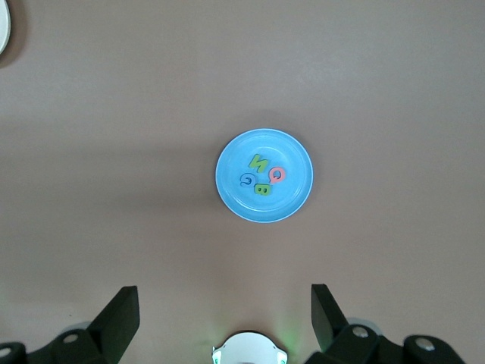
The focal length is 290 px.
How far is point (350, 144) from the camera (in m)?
0.595
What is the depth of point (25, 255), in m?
0.705
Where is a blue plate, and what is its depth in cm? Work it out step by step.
Position in the image: (265, 168)
Endpoints: (215, 175), (312, 175)
Apparent size = 312 − 215 = 97 px
Real size ≈ 19.8 cm
Depth = focal length × real size ÷ apparent size = 290 × 19.8 ÷ 97 = 59.2 cm
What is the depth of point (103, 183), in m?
0.645
